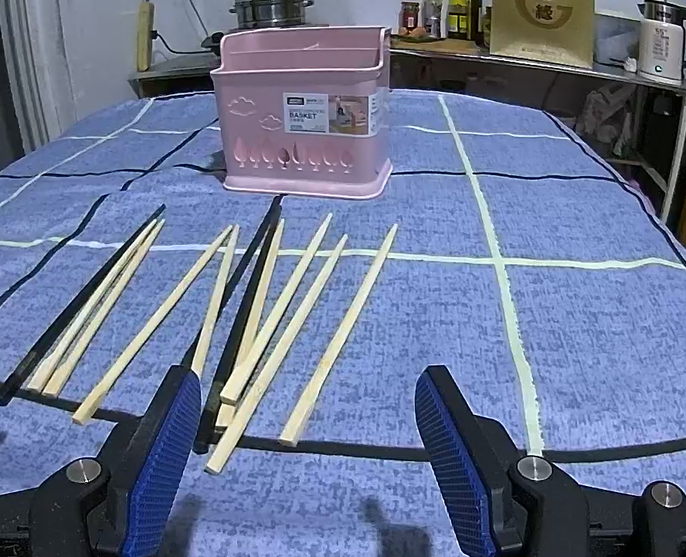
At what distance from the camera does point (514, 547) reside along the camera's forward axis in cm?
6.5

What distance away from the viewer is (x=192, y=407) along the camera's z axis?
0.350 feet

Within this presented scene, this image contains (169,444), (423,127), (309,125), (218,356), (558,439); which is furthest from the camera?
(423,127)

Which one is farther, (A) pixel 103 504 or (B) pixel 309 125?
(B) pixel 309 125

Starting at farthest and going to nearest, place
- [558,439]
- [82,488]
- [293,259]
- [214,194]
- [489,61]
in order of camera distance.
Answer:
1. [489,61]
2. [214,194]
3. [293,259]
4. [558,439]
5. [82,488]

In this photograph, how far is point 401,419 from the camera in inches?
7.92

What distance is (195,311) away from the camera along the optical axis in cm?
26.9

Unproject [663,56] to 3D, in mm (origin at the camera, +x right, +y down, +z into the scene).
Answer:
(917, -599, 1000)

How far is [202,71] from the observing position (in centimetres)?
130.1

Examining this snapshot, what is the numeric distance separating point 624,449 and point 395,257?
0.188 meters

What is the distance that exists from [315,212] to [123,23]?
1.331 meters

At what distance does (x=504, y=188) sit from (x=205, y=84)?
4.455ft

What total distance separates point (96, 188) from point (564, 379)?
17.21 inches

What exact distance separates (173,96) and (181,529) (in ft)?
2.454

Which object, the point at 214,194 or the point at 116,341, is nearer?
the point at 116,341

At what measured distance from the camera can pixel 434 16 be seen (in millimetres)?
1477

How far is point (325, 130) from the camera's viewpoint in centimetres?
37.4

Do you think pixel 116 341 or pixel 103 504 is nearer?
pixel 103 504

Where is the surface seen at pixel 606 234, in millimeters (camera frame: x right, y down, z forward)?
(205, -32, 328)

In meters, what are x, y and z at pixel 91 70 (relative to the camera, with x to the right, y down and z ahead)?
(-0.740, -0.617, 1.173)

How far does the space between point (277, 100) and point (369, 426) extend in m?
0.276

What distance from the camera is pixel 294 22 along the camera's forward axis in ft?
4.482

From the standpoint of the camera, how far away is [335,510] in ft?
0.536
